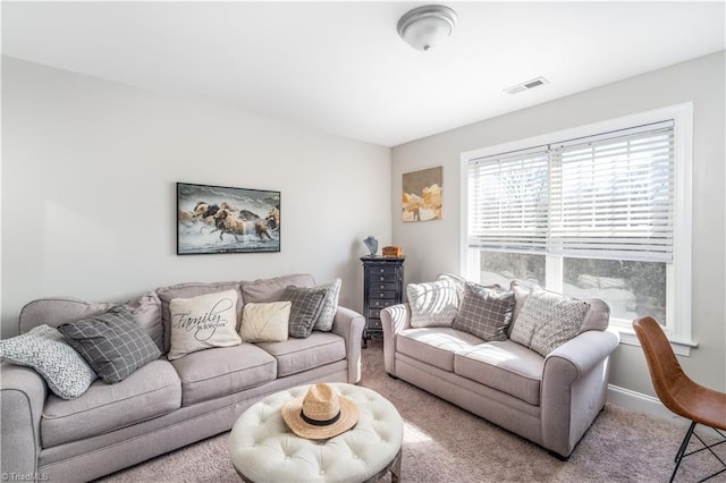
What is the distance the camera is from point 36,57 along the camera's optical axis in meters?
2.22

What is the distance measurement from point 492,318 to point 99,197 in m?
3.34

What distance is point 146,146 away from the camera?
8.91 ft

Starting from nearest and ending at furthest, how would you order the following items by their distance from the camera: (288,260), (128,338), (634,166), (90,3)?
(90,3) < (128,338) < (634,166) < (288,260)

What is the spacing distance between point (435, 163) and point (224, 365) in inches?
123

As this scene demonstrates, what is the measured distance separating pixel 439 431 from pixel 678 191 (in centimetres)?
242

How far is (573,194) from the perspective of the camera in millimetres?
2877

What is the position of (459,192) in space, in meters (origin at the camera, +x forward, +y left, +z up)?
(3.71, -1.12, 0.57)

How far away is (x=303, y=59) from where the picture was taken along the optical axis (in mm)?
2260

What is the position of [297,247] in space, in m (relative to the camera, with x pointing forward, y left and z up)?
(3.64, 0.74, -0.07)

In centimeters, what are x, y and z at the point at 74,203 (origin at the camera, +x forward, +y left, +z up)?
(243, 218, 29)

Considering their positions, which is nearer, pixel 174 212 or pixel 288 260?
pixel 174 212

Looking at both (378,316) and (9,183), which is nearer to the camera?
(9,183)

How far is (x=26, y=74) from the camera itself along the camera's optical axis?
2.25 metres

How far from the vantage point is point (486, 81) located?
2562 mm

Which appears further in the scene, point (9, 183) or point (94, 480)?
point (9, 183)

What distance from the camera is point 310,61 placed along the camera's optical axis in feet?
7.52

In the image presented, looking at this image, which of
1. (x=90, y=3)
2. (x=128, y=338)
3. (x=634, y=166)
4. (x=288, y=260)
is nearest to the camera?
(x=90, y=3)

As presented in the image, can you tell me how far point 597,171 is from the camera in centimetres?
273

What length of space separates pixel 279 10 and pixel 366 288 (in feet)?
8.98

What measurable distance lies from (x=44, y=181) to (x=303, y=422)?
2525mm

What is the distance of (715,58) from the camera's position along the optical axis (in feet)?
7.13

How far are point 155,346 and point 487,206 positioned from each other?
3316 mm
